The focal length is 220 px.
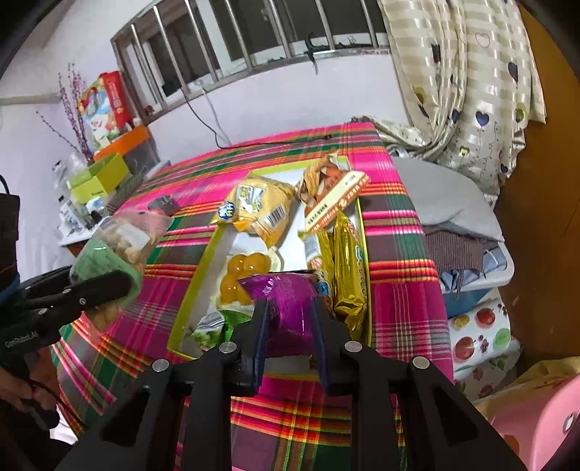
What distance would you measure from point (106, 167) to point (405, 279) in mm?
881

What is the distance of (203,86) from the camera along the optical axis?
642 millimetres

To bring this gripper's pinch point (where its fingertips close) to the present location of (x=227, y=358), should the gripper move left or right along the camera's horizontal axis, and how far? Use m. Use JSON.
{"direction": "left", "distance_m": 0.023}

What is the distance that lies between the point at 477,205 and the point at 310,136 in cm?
52.4

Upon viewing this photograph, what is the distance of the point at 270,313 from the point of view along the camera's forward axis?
0.113 m

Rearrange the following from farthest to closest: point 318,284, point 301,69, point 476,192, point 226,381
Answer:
point 301,69 → point 476,192 → point 318,284 → point 226,381

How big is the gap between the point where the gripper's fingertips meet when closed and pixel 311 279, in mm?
28

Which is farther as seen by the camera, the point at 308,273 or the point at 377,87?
the point at 377,87

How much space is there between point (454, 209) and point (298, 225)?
502mm

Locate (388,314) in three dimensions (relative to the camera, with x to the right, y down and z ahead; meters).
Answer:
(0.079, 0.054, 0.160)

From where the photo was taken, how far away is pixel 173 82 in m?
0.648

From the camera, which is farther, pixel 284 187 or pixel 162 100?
pixel 162 100

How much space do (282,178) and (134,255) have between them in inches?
9.47

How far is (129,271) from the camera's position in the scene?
0.125m

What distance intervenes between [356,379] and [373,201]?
0.238 m

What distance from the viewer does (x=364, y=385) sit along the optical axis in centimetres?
5.7

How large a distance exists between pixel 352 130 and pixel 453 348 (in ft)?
2.453

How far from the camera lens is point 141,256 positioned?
5.01 inches

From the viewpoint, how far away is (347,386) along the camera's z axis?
63mm

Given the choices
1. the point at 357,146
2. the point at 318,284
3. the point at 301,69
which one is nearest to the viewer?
the point at 318,284

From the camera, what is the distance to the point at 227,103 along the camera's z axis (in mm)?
671

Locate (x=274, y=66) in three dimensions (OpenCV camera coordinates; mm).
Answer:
(-50, -596, 558)

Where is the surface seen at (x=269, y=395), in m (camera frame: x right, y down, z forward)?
(-0.015, 0.111, 0.138)

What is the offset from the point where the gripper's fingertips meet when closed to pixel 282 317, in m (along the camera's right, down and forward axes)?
(-0.005, 0.002, -0.013)

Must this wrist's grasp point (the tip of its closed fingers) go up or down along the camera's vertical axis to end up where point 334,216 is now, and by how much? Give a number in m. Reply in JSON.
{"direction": "up", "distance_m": 0.067}

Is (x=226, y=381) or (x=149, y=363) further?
(x=149, y=363)

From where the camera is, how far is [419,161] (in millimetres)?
582
